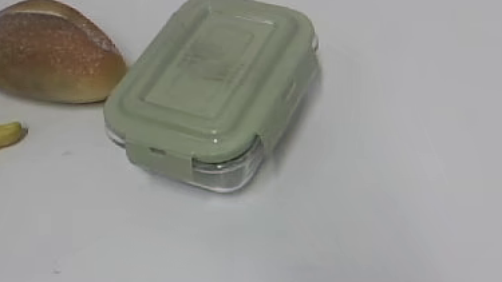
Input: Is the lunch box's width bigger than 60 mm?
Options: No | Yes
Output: Yes
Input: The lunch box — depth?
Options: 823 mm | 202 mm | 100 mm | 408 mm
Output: 408 mm
